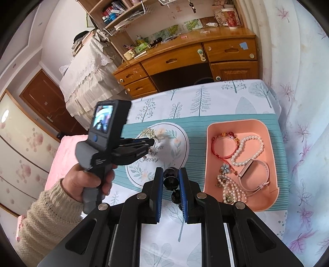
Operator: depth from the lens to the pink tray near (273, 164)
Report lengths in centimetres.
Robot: approx. 15.8 centimetres
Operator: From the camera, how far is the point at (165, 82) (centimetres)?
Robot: approx. 97.0 centimetres
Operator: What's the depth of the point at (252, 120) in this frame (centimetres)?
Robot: approx. 21.8 centimetres
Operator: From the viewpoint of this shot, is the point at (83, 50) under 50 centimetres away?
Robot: no
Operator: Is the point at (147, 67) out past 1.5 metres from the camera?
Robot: no
